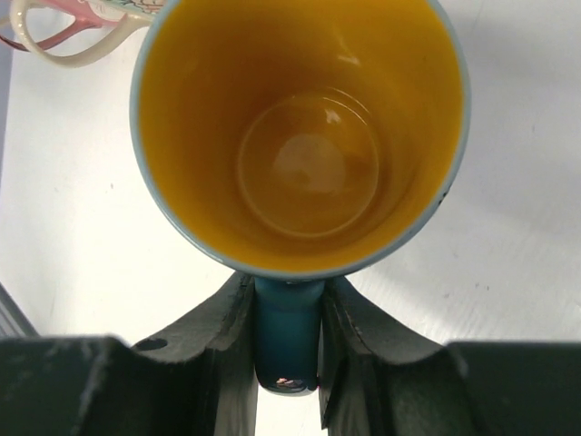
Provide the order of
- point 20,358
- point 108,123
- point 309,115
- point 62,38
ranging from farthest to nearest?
point 108,123 > point 62,38 > point 309,115 > point 20,358

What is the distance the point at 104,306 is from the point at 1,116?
0.386 m

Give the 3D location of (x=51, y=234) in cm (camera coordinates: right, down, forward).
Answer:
(-31.2, 2.2, 50.9)

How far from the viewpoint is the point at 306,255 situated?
0.108m

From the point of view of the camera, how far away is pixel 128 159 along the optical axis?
39.6cm

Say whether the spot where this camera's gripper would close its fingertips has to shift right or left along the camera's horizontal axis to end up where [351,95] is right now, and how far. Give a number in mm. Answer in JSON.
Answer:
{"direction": "right", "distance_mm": 22}

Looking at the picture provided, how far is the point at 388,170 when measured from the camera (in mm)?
134

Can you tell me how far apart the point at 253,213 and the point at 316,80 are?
0.172 ft

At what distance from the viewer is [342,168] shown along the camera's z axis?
146 millimetres

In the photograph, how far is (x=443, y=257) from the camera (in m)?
0.224

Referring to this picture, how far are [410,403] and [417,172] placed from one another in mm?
76

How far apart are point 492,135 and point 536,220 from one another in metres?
0.049

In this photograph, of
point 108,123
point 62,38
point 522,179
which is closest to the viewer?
point 522,179

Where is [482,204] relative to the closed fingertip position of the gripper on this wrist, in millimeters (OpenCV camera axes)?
(104, -26, 61)

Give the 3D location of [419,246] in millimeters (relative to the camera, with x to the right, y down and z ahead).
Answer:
(76, 17, 231)

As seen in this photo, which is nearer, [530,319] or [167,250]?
[530,319]

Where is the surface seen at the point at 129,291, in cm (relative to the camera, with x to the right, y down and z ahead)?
(-16.9, 7.7, 41.0)

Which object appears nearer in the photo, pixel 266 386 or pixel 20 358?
pixel 20 358

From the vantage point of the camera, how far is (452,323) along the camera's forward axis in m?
0.223

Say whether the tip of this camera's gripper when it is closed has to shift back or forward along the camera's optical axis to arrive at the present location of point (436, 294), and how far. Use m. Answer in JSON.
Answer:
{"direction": "forward", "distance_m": 0.078}

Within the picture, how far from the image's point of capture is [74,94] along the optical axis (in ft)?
1.470

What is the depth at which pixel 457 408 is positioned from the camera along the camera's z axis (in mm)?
32

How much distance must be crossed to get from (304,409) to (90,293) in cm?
30.4

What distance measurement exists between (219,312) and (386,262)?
171 millimetres

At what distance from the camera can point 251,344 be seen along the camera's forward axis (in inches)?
4.16

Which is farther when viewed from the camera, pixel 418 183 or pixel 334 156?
pixel 334 156

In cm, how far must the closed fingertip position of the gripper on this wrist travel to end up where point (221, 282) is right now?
19.3
